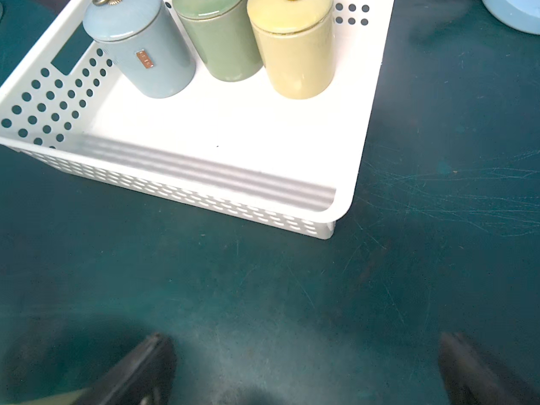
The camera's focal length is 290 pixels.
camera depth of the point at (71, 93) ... 0.372 meters
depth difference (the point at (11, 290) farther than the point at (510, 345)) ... 0.107 meters
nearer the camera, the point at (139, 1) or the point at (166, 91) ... the point at (139, 1)
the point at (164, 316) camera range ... 0.269 meters
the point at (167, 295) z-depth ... 0.276 meters
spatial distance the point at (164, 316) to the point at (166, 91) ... 0.238 meters
